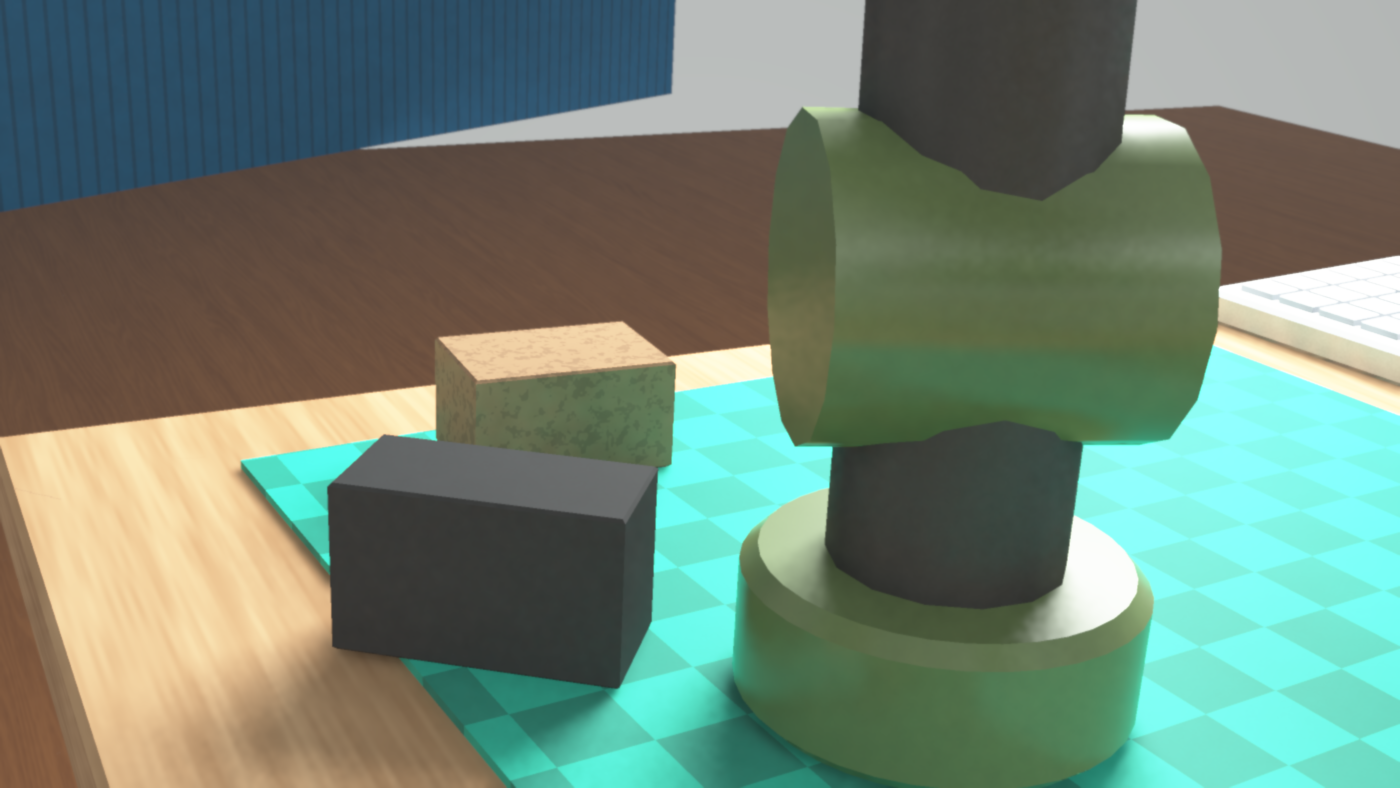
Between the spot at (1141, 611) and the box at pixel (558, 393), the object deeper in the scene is the box at pixel (558, 393).
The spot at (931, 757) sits thirty-three centimetres from the camera.
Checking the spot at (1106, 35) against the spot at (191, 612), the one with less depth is the spot at (1106, 35).
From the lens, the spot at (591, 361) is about forty-eight centimetres away.
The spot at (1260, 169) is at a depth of five hundred fifteen centimetres.
